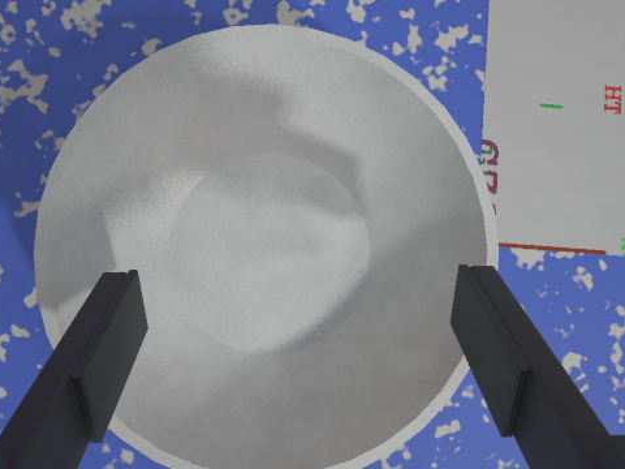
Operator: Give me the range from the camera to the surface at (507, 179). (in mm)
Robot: 165
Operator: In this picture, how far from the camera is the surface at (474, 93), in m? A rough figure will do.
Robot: 0.17
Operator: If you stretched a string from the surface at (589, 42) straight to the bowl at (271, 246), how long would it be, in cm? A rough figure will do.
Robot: 12
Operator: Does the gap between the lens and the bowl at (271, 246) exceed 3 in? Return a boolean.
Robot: True
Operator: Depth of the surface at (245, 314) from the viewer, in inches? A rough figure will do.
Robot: 6
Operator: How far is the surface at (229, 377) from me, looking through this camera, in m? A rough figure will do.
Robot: 0.14
